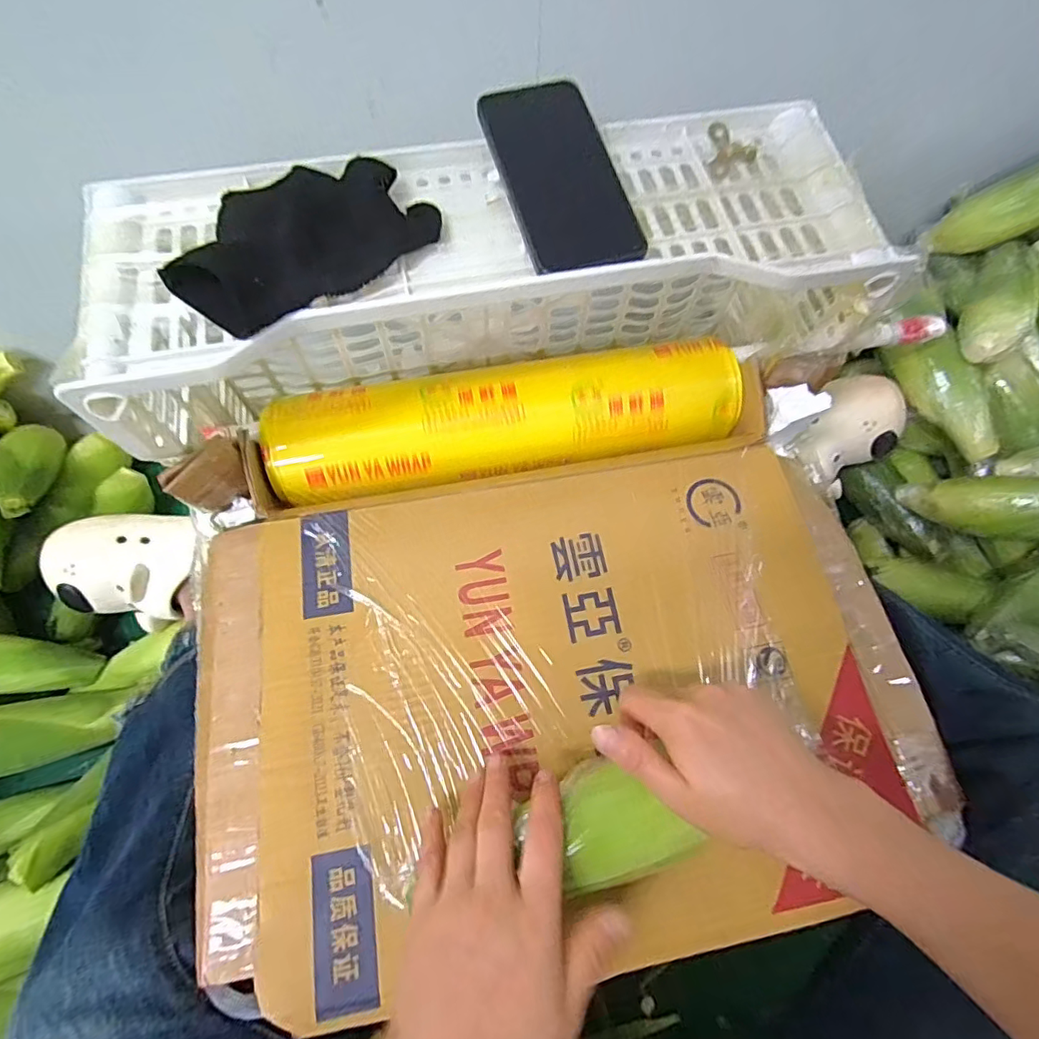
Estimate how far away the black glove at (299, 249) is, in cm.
34.0
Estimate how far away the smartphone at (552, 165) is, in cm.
36.2
